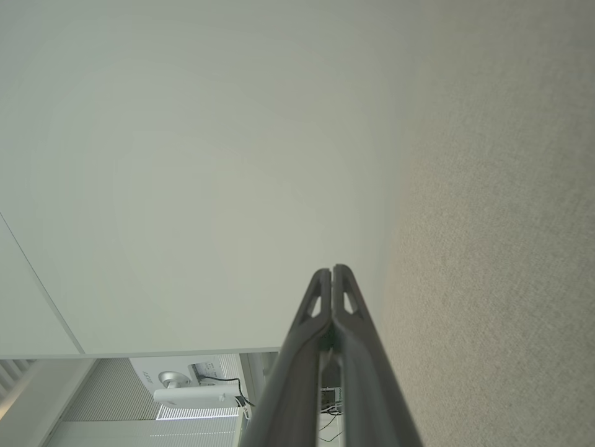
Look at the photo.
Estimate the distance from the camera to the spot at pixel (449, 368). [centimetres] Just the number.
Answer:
24.1
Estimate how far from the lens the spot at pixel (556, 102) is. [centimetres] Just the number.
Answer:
14.0
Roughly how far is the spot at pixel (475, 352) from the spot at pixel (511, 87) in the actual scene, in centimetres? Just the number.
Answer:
17.8
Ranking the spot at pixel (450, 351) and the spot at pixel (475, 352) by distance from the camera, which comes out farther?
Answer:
spot at pixel (450, 351)
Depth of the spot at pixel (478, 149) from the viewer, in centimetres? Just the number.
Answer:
20.7
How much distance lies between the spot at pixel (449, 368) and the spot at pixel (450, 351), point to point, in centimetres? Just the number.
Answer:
1.6
